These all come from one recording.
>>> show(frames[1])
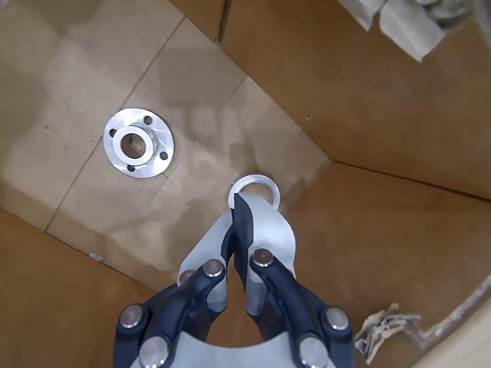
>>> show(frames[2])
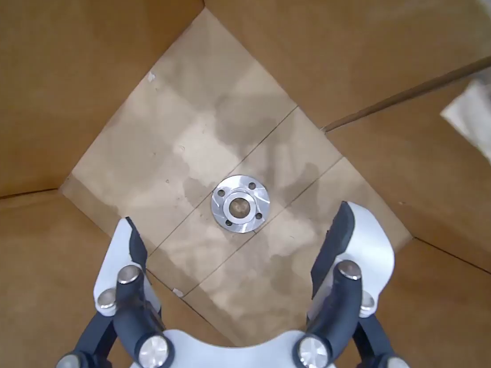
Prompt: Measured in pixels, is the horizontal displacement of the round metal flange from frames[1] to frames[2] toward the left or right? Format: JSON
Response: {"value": "right"}

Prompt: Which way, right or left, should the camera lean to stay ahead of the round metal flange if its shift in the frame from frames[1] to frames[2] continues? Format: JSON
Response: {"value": "right"}

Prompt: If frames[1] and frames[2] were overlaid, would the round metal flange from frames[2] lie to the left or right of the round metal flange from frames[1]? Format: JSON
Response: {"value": "right"}

